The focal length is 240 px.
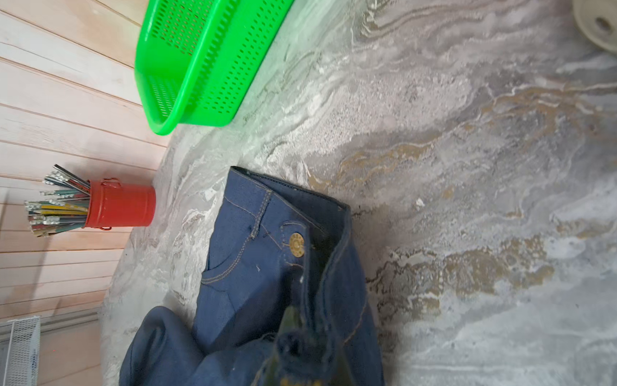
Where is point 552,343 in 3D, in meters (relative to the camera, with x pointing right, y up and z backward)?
(0.140, -0.081, -0.148)

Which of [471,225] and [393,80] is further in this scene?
[393,80]

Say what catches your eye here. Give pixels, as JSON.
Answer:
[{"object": "round brass waist button", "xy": [296, 245]}]

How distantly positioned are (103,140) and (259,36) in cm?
42.3

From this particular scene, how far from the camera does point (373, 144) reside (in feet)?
0.74

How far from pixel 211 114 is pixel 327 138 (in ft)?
0.59

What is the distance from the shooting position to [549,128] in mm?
154

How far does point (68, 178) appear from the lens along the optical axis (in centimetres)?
43.4

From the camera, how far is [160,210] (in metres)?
0.52

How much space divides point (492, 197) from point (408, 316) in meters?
0.10

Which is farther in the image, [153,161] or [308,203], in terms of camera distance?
[153,161]

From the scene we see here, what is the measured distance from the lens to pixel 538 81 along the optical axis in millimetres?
158

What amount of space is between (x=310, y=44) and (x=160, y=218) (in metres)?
0.45

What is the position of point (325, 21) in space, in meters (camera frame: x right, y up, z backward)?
(0.019, 0.187, -0.273)

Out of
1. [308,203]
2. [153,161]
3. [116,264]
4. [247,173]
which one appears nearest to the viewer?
[308,203]

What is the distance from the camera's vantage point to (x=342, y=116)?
250 mm

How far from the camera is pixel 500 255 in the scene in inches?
6.47

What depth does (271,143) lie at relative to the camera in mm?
314
